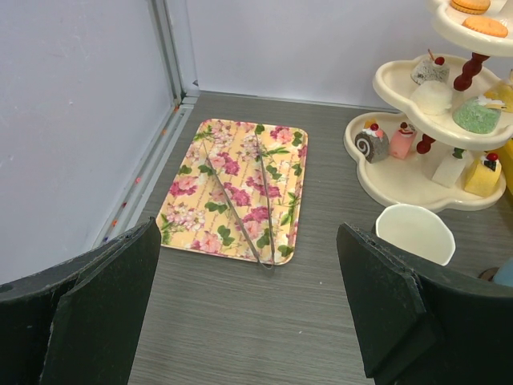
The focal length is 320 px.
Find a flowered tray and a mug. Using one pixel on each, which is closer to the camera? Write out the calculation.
Flowered tray: at (195, 220), depth ≈ 48.9 cm
Mug: at (414, 228), depth ≈ 37.2 cm
Comparison: 37.2 < 48.9
Answer: mug
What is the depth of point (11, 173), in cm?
35.7
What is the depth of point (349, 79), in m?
0.668
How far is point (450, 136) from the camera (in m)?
0.404
